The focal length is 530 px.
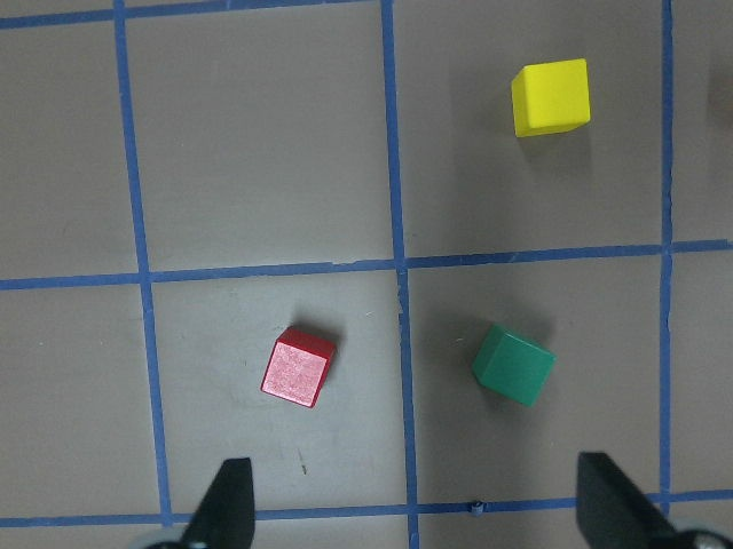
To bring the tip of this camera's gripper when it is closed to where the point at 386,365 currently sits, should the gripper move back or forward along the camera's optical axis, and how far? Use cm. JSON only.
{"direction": "forward", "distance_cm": 33.9}

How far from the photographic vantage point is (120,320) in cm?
50.0

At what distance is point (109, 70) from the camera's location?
47.8 centimetres

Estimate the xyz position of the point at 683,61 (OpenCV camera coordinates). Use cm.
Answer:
(27.6, -19.0, 46.6)

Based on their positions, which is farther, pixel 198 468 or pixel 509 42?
pixel 198 468

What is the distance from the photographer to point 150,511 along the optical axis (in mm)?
518

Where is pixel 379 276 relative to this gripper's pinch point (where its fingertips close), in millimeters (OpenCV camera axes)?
(-3, -58, 331)

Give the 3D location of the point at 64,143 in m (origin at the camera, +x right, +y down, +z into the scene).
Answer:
(-0.279, -0.122, 0.485)

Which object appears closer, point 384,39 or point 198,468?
point 384,39

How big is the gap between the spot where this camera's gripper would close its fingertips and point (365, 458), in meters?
0.37

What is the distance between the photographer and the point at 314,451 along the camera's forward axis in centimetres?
50.9

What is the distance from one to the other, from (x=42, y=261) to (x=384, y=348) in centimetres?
33.0

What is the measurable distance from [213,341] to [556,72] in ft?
1.24

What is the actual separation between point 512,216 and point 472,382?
158 mm

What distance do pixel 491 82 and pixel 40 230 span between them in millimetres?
435

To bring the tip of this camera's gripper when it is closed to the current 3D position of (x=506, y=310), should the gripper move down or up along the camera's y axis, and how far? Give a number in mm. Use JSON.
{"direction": "up", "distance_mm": 26}

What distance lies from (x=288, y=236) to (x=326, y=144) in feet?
0.30

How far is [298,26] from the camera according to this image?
471mm

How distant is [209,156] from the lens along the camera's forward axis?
1.587 feet

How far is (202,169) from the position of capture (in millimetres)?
485

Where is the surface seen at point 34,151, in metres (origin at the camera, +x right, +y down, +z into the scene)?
(-0.307, -0.115, 0.486)

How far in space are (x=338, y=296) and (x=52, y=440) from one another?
31.2 centimetres

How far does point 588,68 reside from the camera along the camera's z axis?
0.47 meters

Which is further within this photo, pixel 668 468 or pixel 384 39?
pixel 668 468

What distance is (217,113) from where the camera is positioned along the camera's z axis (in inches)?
18.89
